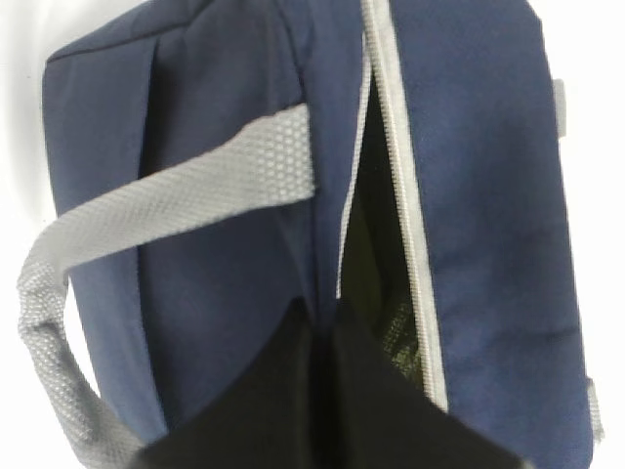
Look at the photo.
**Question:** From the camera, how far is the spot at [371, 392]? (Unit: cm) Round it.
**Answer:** 8

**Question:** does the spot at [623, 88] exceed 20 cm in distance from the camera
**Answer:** Yes.

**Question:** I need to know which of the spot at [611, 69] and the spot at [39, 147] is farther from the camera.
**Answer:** spot at [611, 69]

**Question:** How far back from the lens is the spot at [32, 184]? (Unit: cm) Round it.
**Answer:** 29

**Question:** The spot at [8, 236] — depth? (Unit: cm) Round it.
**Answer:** 28

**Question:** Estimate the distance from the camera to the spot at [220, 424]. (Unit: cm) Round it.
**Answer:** 7

